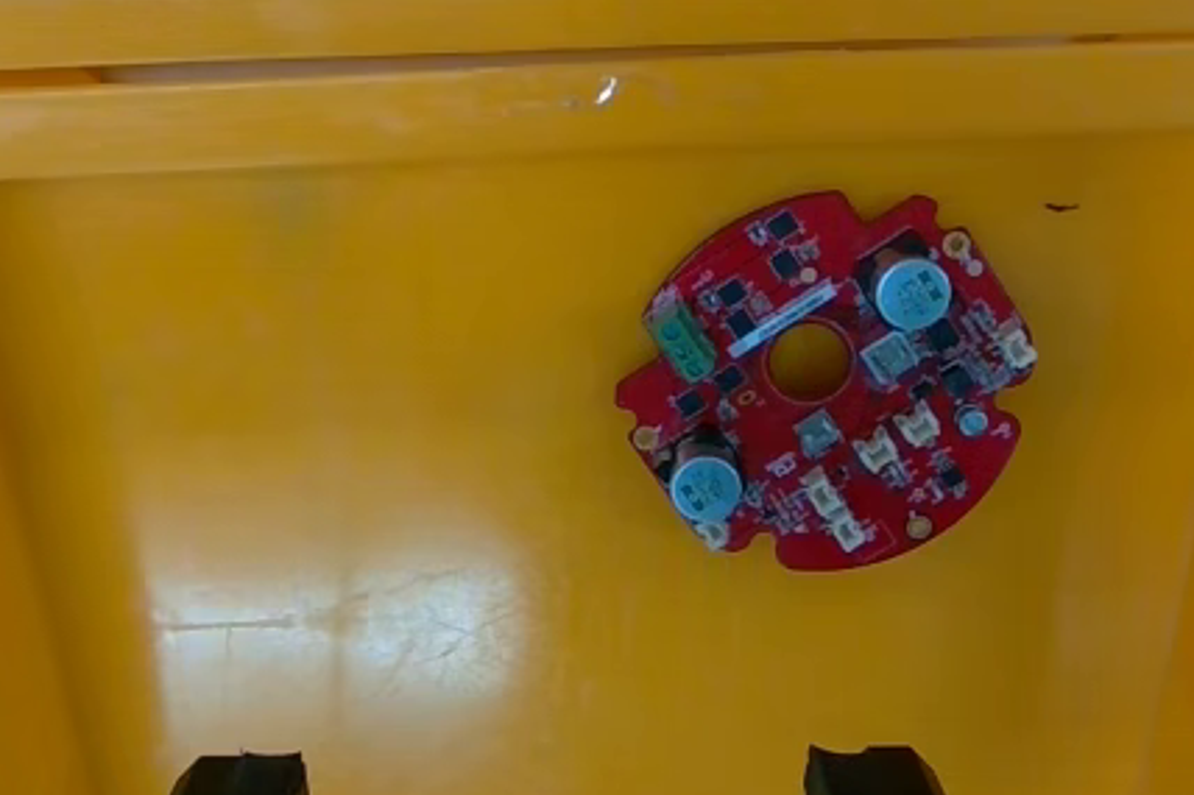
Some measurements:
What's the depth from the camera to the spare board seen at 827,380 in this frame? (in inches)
10.2 in
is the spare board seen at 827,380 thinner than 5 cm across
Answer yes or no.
no
